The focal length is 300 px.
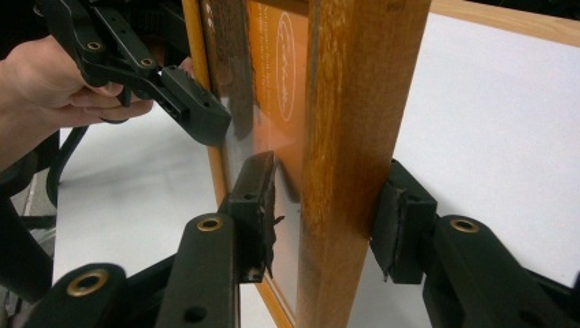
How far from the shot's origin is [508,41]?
0.317m

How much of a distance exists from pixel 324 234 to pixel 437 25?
400 millimetres

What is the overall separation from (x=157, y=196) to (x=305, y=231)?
228 millimetres

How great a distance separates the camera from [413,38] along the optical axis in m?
0.061

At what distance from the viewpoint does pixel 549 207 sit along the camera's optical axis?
0.603 ft

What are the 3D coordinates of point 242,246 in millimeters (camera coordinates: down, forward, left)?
(21, 74, 12)

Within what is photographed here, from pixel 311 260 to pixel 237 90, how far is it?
0.079 metres

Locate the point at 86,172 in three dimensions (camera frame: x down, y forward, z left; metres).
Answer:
(0.010, 0.326, 0.223)

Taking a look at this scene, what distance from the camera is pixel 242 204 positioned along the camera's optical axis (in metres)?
0.073

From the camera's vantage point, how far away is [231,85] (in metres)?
0.134

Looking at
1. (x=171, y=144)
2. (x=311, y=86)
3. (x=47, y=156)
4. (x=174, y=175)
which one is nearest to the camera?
(x=311, y=86)

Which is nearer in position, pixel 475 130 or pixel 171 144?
pixel 475 130

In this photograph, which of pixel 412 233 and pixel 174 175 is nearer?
pixel 412 233

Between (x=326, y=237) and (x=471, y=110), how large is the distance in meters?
0.241

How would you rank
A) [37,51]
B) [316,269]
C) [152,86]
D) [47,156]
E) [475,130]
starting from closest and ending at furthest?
[316,269] → [152,86] → [37,51] → [475,130] → [47,156]

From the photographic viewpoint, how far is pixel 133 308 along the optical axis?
6.0 centimetres

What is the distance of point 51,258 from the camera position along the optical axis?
436mm

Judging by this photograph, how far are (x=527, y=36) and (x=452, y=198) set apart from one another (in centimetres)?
24.4

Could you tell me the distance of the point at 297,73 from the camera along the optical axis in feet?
0.260

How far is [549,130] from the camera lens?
22.4 cm

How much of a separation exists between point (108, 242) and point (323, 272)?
23.1 cm

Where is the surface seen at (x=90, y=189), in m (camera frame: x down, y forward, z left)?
(0.026, 0.303, 0.204)

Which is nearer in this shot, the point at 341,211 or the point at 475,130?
the point at 341,211
